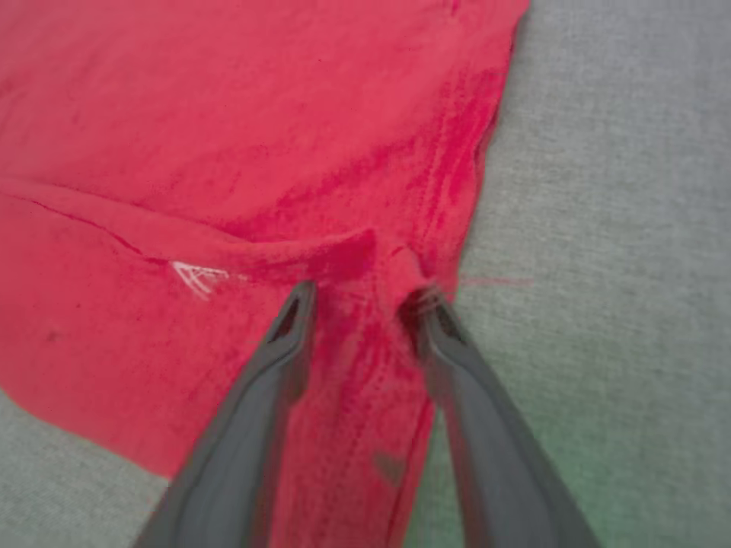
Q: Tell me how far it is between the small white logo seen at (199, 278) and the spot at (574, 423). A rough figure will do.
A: 121 millimetres
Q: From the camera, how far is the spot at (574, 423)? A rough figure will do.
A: 95 millimetres
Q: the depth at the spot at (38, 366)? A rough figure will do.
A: 126 millimetres
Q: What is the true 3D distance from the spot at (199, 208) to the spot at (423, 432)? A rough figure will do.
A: 109 millimetres
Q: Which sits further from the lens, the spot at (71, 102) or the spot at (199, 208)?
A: The spot at (71, 102)
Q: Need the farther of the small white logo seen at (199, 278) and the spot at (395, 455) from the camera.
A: The small white logo seen at (199, 278)
